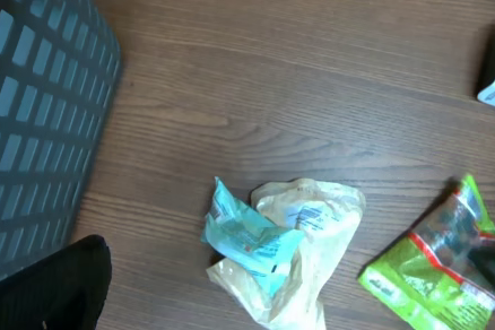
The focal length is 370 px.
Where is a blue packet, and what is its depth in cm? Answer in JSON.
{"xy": [245, 237], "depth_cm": 37.6}
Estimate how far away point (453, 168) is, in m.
0.472
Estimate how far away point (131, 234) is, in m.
0.432
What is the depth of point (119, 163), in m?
0.443
